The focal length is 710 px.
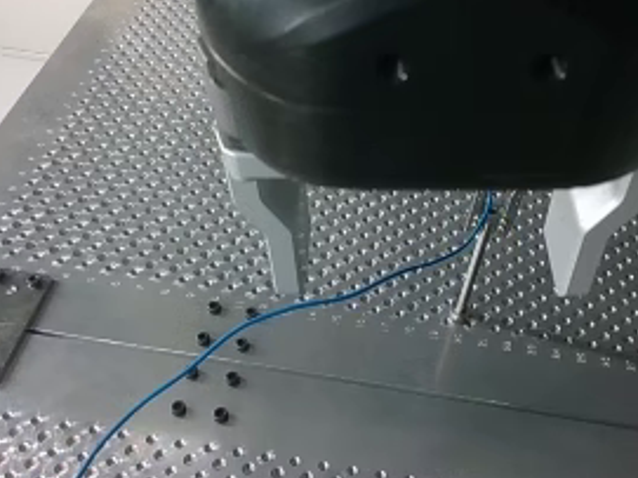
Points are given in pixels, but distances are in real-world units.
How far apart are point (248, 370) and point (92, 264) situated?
16.5cm

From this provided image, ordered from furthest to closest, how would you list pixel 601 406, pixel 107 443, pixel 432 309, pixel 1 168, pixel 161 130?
pixel 161 130, pixel 1 168, pixel 432 309, pixel 601 406, pixel 107 443

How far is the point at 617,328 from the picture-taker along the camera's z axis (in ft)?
1.91

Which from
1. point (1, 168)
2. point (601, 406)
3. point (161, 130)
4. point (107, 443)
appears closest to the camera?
point (107, 443)

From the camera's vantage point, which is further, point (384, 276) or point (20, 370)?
point (384, 276)

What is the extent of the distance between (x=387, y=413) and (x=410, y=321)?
87 millimetres

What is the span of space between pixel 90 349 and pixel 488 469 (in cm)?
30.5

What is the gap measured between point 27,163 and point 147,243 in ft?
0.50

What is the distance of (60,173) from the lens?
0.68m

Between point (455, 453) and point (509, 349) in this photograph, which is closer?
point (455, 453)

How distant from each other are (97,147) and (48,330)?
8.27 inches

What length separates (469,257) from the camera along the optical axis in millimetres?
626

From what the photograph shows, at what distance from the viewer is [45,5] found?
1.79 m

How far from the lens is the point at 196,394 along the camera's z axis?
527 mm

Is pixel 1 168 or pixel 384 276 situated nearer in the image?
pixel 384 276

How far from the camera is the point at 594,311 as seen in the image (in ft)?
1.94

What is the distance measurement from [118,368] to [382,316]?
0.20 m

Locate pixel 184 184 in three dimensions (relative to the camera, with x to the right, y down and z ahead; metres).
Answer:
(-0.123, -0.050, 0.673)

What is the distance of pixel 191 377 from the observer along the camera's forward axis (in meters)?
0.54

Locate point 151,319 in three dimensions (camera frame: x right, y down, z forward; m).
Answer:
(-0.130, 0.063, 0.571)

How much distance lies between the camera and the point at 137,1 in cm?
87.6

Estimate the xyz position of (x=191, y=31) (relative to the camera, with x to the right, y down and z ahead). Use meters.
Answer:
(-0.145, -0.238, 0.839)

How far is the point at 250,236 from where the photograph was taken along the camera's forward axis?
0.63 meters
